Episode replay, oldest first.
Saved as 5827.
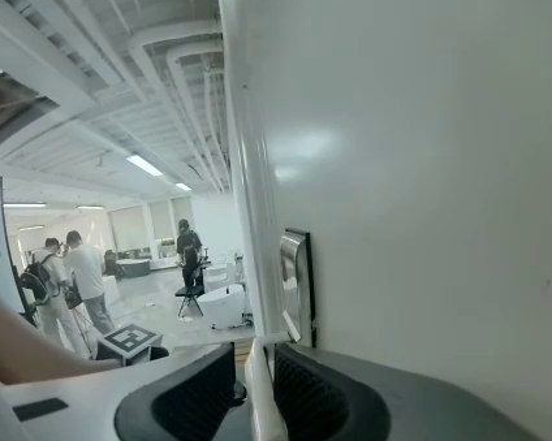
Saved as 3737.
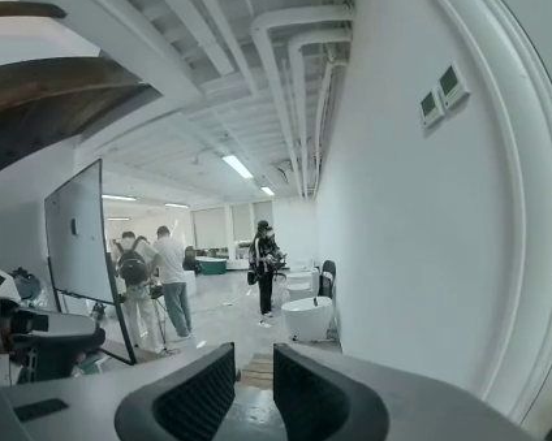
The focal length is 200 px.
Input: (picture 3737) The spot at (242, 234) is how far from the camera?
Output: 4516 millimeters.
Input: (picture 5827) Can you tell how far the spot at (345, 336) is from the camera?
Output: 114 millimeters.
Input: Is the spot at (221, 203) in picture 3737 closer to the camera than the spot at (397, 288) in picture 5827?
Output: No.
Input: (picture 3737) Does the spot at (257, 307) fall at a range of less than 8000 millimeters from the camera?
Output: Yes.
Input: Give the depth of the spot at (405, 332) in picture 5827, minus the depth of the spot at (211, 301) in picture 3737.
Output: -3758 millimeters.
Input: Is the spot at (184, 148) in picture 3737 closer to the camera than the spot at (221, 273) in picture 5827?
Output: Yes.
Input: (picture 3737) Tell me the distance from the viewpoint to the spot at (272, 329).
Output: 2618 millimeters.
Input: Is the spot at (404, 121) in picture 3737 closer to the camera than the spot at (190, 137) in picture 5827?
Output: Yes.
